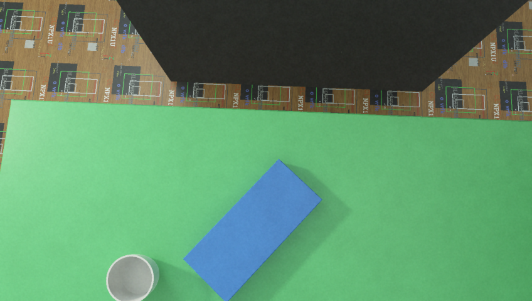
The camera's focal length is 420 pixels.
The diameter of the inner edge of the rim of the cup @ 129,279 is 53 mm.
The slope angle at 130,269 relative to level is 0°.
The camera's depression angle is 80°.
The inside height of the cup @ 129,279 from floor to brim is 39 mm.
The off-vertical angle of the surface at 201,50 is 0°.
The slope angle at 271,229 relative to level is 0°.
